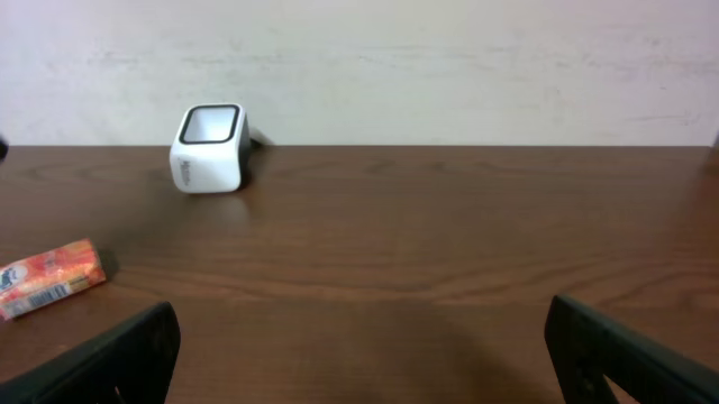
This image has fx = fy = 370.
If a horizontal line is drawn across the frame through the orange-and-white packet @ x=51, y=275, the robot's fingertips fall below it.
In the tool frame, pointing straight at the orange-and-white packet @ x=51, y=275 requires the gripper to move down.
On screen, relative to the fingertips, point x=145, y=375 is lower.
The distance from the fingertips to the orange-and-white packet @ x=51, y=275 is 13 inches.
